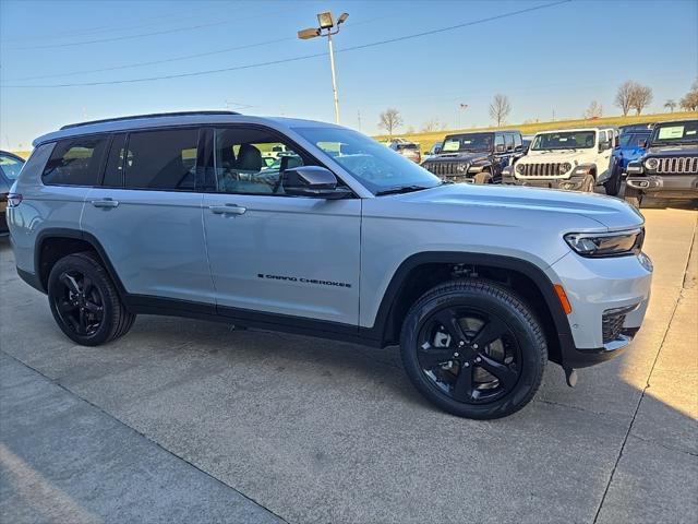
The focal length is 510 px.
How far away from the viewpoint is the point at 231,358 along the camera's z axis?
3979mm

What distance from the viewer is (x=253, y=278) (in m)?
3.44

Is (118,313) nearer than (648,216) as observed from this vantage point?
Yes

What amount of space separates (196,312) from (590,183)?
33.5ft

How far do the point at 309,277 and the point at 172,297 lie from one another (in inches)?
50.4

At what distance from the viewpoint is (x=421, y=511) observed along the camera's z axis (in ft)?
7.34

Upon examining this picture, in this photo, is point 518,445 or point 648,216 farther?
point 648,216

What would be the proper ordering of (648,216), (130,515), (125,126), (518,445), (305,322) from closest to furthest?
(130,515)
(518,445)
(305,322)
(125,126)
(648,216)

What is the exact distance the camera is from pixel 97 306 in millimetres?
4207

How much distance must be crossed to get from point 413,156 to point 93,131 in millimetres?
23038

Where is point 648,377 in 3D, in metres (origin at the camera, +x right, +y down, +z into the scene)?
(2.02, 0.78, 3.42)

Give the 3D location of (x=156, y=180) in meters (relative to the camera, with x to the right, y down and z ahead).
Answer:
(-1.45, -0.61, 3.81)

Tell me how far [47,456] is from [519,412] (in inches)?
106

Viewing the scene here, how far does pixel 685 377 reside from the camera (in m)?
3.38

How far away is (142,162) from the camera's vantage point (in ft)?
12.8

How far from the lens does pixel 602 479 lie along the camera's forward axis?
7.84 ft

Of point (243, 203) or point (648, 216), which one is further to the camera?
point (648, 216)

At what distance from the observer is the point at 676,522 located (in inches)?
82.7

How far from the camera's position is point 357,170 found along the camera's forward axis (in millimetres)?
3271

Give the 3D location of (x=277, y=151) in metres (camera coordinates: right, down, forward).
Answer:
(-0.48, -0.75, 3.43)

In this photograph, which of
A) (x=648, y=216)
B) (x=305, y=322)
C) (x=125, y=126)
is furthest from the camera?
(x=648, y=216)

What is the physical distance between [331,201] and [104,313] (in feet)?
7.62

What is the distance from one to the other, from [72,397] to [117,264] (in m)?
1.07
